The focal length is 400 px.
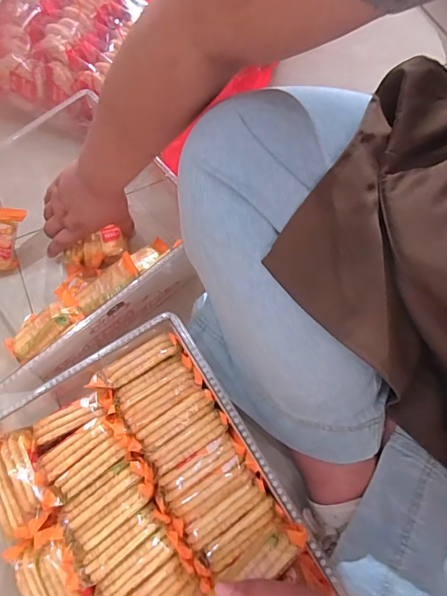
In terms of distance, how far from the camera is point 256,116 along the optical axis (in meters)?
0.30

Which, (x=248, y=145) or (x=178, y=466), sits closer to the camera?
(x=248, y=145)

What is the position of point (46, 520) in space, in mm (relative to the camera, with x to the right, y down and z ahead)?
(-166, 208, 375)

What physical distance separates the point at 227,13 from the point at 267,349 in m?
0.25

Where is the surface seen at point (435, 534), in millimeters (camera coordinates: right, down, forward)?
(182, 202, 354)

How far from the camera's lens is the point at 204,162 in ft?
1.03

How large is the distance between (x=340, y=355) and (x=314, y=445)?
0.328 ft

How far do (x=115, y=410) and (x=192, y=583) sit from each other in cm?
16.4

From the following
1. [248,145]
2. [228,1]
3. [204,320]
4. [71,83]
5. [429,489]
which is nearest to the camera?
[228,1]

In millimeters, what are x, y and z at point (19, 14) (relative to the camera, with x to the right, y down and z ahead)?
(-293, -409, 547)

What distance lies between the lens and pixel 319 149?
30.4 centimetres

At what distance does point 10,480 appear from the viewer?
0.38m

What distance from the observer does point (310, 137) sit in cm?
30.2

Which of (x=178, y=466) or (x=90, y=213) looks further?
(x=90, y=213)

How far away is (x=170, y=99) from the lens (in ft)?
1.02

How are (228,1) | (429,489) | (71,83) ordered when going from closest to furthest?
(228,1) < (429,489) < (71,83)

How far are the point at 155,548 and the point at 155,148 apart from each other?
0.37m

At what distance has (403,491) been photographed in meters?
0.39

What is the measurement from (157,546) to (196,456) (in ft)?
0.27

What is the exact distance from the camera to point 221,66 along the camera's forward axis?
29.8cm

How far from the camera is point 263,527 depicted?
36.5 centimetres

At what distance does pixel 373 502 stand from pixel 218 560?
0.16 m

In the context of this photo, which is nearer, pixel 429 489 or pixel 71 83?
pixel 429 489
